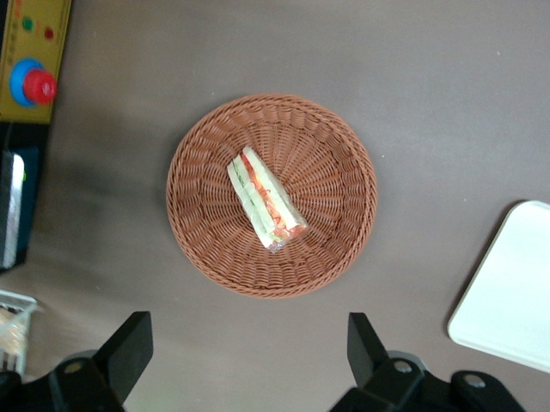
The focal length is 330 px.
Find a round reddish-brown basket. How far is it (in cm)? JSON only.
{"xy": [198, 232], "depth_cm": 50.5}
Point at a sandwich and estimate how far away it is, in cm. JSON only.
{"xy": [264, 207], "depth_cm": 41.4}
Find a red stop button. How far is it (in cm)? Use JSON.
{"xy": [40, 87], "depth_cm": 40.4}
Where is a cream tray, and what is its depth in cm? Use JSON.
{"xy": [515, 283], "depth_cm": 54.6}
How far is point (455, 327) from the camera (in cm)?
56.5
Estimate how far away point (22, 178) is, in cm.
41.1
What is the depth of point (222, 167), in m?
0.494
